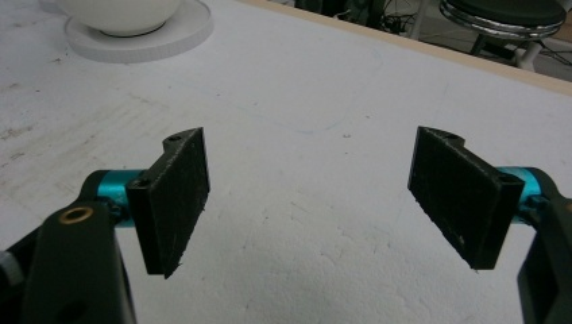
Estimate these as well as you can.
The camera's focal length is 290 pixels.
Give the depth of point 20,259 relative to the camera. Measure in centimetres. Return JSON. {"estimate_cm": 6.4}
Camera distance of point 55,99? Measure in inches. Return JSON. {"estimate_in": 10.4}
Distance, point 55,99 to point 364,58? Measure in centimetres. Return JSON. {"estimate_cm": 30.8}
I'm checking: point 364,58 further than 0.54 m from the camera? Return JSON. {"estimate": false}
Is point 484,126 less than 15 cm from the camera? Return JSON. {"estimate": false}
